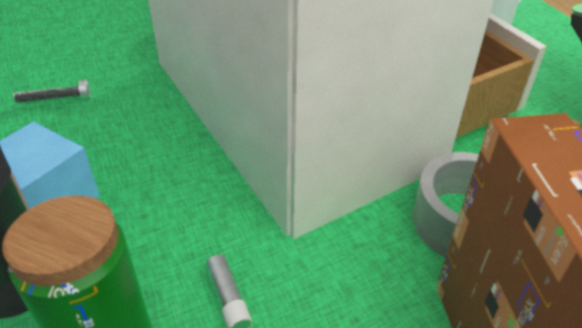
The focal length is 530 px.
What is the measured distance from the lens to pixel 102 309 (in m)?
0.335

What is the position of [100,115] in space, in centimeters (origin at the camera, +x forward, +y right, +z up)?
(61.6, -20.7, 5.6)

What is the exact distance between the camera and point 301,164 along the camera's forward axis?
1.403 ft

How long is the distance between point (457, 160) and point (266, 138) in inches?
7.40

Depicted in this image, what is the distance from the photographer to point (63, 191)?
488 mm

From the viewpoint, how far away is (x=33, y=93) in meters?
0.617

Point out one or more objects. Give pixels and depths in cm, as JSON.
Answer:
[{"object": "bolt", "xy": [55, 93], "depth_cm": 62.1}, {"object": "battery", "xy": [228, 294], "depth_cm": 42.8}, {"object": "jar", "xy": [81, 289], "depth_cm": 31.5}]

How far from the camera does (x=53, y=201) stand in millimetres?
335

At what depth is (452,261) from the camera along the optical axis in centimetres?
40.6

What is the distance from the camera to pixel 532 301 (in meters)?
0.291

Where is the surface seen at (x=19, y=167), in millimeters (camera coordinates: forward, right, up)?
(466, -218, -2)

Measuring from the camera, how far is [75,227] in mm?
321
